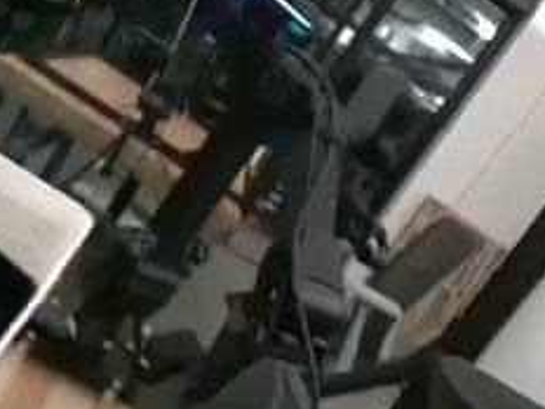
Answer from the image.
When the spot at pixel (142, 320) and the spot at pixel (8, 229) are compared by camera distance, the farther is the spot at pixel (142, 320).
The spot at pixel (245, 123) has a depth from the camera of 0.78 m.
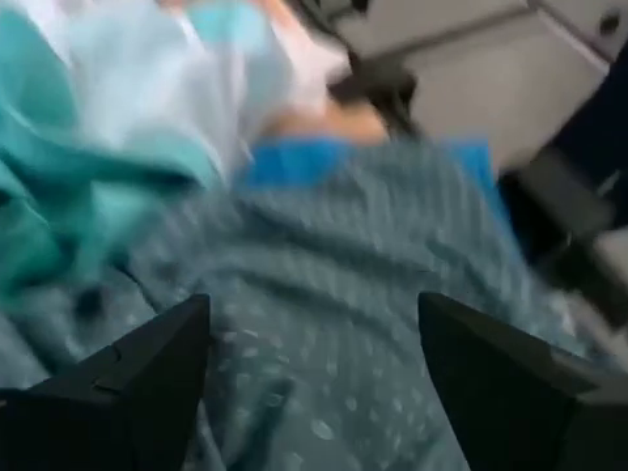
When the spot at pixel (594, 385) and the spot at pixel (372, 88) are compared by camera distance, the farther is the spot at pixel (372, 88).
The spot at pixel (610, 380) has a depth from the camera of 0.07 m.
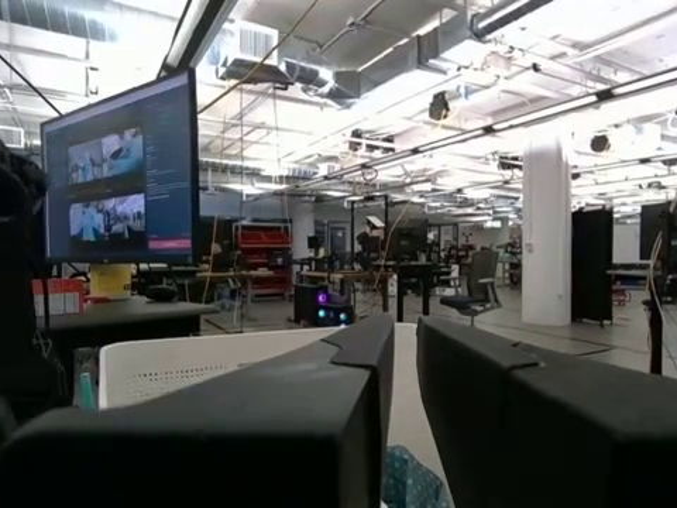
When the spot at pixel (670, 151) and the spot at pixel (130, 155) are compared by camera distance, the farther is the spot at pixel (670, 151).
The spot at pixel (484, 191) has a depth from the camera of 6.04 m.
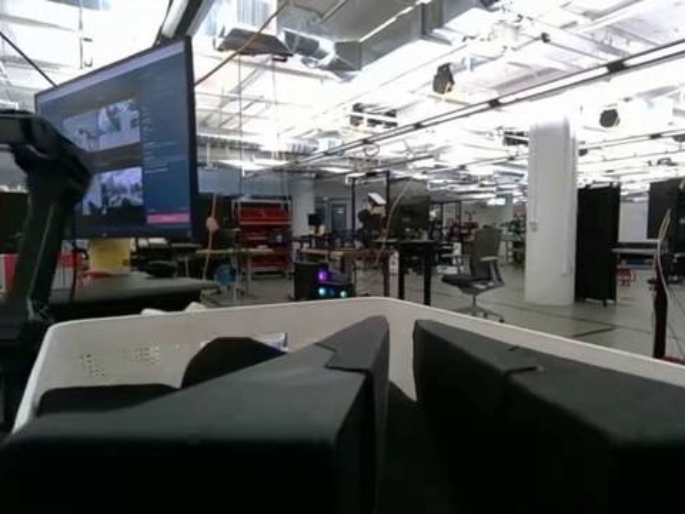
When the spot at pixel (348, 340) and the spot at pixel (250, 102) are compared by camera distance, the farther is the spot at pixel (250, 102).
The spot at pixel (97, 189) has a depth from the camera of 1.18 m.
